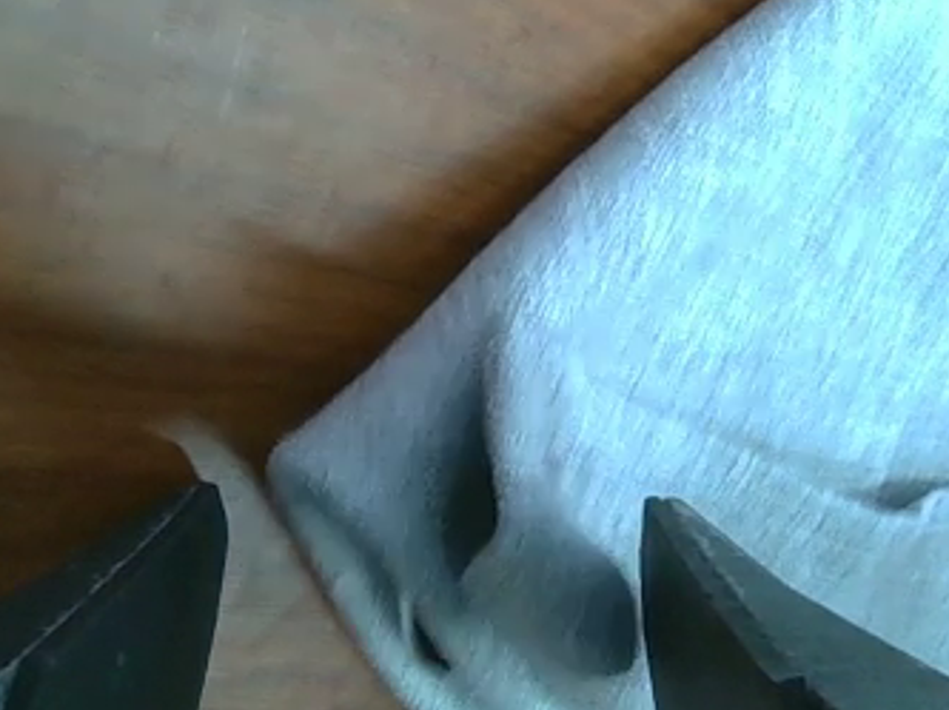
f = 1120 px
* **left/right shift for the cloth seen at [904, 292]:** Right 0.092 m
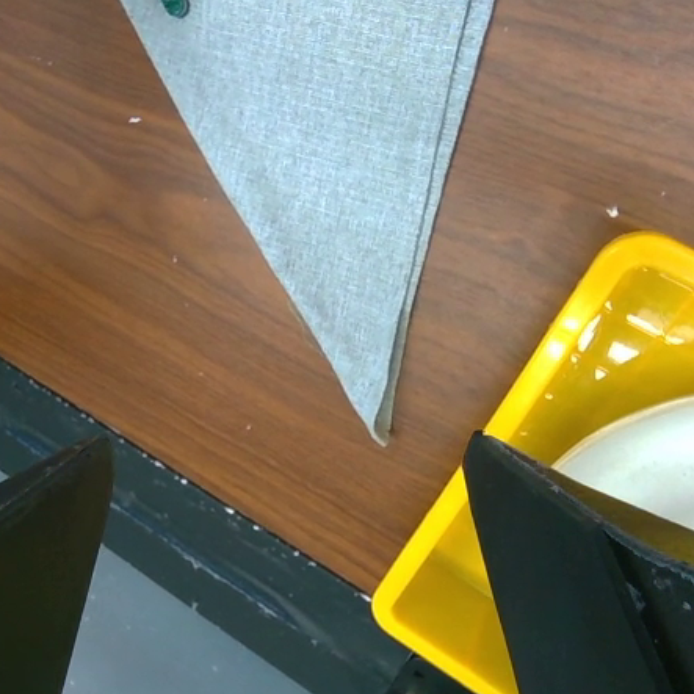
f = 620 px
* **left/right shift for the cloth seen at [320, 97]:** Right 0.015 m
